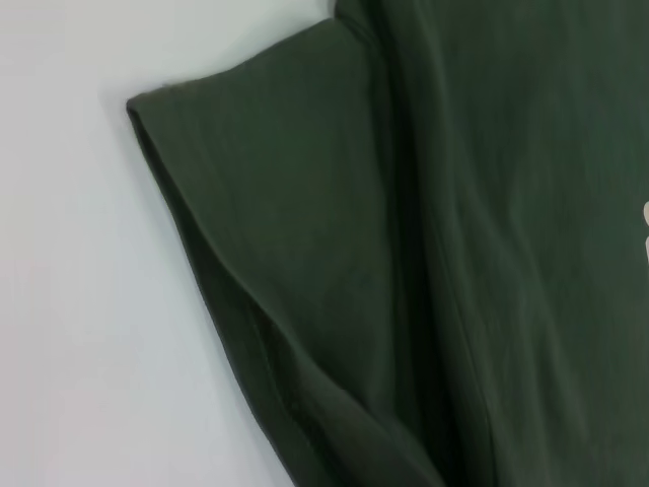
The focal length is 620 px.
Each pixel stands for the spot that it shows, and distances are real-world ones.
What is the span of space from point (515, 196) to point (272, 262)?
10.6cm

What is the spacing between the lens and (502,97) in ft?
0.83

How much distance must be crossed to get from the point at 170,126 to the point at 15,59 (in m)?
0.05

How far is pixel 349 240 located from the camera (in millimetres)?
209

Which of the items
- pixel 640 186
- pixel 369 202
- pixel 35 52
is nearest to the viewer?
pixel 35 52

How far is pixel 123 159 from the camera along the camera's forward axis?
184 mm

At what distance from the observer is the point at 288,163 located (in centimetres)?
20.5

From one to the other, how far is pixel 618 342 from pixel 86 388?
20.3 centimetres

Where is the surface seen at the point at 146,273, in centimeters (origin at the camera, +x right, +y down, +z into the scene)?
(-5.0, 0.8, 18.0)

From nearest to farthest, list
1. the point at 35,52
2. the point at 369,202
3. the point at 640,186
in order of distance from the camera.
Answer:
the point at 35,52, the point at 369,202, the point at 640,186

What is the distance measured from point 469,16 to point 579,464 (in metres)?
0.18

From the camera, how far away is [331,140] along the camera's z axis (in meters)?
0.21

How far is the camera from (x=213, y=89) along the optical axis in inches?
7.80

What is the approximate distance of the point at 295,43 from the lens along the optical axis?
21.5 centimetres

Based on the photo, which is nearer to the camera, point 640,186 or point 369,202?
point 369,202

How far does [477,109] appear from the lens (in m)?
0.24

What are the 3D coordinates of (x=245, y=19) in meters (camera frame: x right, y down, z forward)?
(-0.025, -0.078, 0.213)

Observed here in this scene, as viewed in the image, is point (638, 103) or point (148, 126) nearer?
point (148, 126)

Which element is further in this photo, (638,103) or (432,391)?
(638,103)

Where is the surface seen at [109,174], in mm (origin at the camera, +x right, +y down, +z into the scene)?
(-61, -22, 181)

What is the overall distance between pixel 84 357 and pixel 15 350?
0.02 meters

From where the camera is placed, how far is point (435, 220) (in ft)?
0.71

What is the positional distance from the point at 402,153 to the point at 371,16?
52 millimetres
